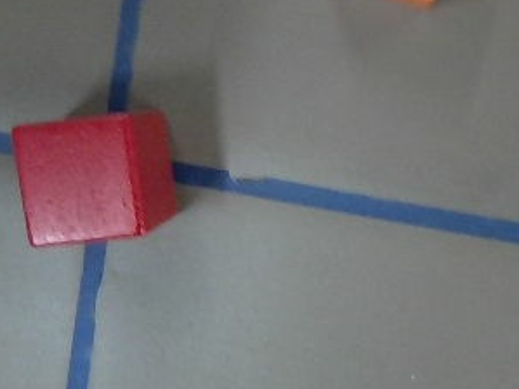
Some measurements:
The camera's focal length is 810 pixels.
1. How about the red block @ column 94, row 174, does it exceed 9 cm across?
No
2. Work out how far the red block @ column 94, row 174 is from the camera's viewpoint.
The red block @ column 94, row 174 sits about 32.2 cm away.
